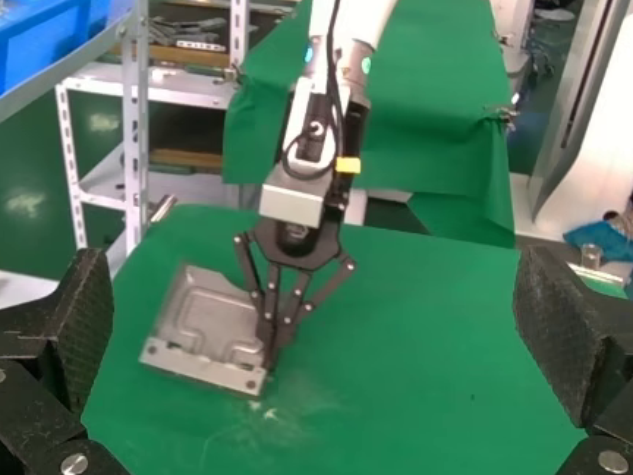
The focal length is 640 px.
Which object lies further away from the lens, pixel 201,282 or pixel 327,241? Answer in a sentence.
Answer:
Comparing pixel 201,282 with pixel 327,241, the object at greater depth is pixel 201,282.
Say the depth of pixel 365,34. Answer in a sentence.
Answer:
From the lens, pixel 365,34 is about 19.2 inches away.
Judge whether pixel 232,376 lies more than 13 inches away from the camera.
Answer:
Yes
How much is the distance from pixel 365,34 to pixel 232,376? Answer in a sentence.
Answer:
The straight-line distance between pixel 365,34 and pixel 232,376 is 11.7 inches.
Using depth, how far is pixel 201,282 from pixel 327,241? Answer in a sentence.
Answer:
From pixel 201,282 to pixel 327,241 it is 5.9 inches.
